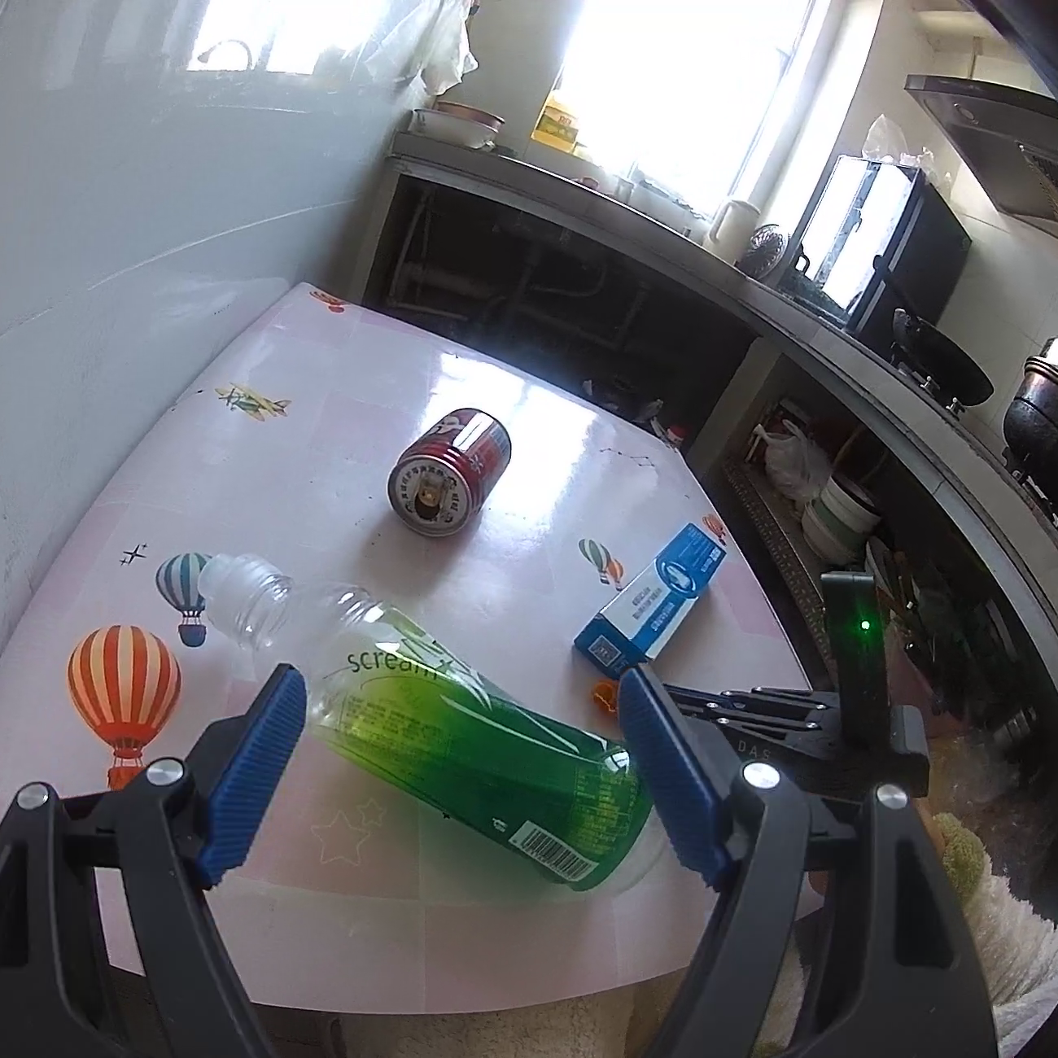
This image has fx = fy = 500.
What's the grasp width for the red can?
0.06 metres

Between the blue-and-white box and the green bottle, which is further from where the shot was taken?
the blue-and-white box

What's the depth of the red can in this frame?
0.31 metres

